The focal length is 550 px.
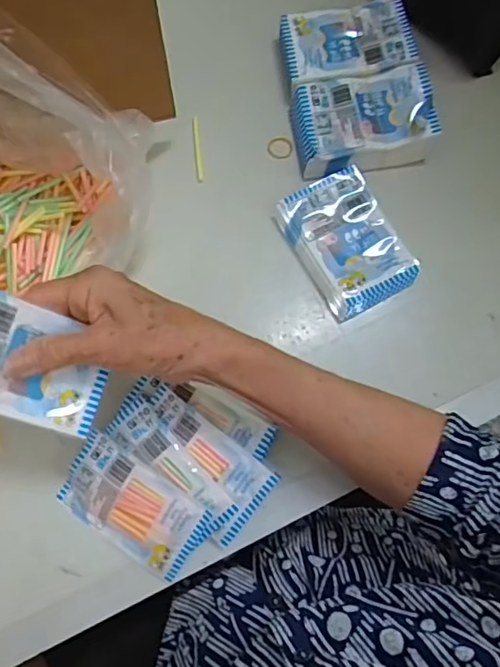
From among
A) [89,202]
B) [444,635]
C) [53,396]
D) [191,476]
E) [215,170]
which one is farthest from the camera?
[215,170]

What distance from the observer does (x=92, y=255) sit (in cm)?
41.4

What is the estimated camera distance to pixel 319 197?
0.46m

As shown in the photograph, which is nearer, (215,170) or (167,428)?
(167,428)

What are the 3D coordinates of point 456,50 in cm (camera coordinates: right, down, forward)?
(17.3, -23.8, 47.6)

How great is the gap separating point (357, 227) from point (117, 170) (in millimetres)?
198

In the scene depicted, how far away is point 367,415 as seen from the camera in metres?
0.33

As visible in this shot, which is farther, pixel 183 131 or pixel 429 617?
pixel 183 131

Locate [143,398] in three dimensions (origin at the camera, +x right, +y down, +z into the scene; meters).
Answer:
(-0.077, 0.047, 0.392)

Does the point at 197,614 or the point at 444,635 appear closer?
the point at 444,635

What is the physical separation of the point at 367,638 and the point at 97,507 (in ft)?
0.64

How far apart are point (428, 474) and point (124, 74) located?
1.075 ft

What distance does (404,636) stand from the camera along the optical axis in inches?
11.89

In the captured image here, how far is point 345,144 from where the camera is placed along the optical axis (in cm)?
44.9

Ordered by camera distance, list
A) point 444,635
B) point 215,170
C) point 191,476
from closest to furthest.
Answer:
1. point 444,635
2. point 191,476
3. point 215,170

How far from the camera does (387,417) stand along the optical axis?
331 millimetres

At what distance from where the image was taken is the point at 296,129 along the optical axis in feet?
1.54

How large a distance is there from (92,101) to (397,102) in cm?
24.7

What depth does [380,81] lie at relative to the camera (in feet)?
1.52

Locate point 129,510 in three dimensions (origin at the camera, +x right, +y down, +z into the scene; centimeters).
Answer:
(-8.5, 12.4, 38.2)

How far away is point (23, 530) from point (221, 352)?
209 millimetres

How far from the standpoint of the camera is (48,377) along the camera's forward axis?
326 mm

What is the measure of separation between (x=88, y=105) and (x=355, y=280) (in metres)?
0.23
